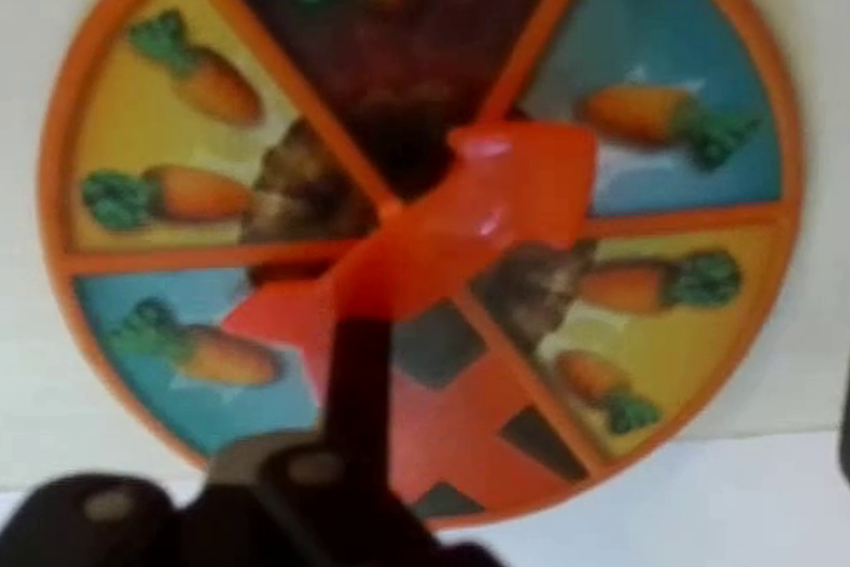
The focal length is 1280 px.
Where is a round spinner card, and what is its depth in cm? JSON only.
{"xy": [416, 7], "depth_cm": 14.8}
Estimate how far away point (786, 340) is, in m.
0.176
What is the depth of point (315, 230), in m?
0.162
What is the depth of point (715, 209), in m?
0.163
